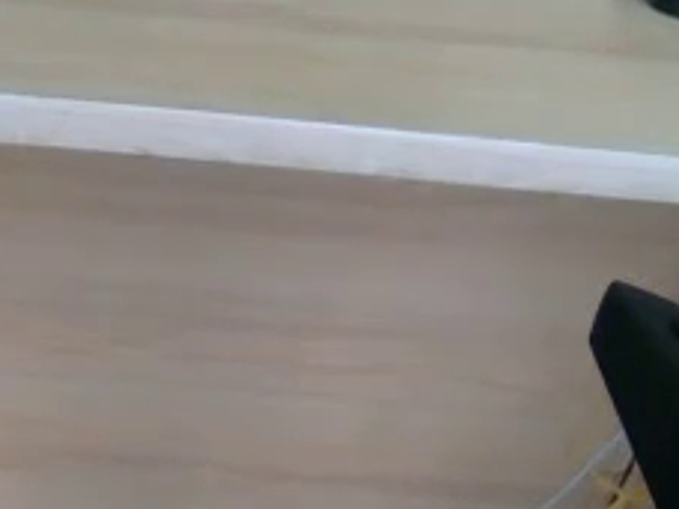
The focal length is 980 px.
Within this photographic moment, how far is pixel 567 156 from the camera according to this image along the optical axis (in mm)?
372

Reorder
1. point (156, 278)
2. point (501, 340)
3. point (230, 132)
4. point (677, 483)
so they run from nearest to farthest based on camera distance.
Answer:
1. point (677, 483)
2. point (230, 132)
3. point (156, 278)
4. point (501, 340)

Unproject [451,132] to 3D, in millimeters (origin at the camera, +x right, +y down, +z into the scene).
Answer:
(37, -42, 366)

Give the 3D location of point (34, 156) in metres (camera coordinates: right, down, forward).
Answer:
(-0.280, -0.090, 0.867)

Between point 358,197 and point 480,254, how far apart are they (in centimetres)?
14.1

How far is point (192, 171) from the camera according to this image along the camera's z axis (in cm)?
89.9

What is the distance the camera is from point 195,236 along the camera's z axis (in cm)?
93.6

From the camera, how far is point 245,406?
41.55 inches

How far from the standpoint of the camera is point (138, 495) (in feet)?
3.640

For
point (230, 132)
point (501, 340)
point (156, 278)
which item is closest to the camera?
point (230, 132)

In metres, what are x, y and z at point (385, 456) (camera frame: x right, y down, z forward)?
(0.047, 0.232, 1.121)

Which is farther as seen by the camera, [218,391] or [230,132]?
[218,391]

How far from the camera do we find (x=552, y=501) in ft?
3.878

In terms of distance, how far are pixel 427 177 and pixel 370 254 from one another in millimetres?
609

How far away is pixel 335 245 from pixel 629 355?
0.831m

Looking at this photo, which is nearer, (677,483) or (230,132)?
(677,483)

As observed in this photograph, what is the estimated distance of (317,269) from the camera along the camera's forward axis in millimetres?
975

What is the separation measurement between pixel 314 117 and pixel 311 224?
1.942ft

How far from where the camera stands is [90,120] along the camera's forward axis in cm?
33.7

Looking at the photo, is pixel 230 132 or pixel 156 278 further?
pixel 156 278

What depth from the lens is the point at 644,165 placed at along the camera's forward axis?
1.239ft

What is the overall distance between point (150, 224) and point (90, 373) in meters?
0.195

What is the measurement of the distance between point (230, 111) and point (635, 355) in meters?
0.239
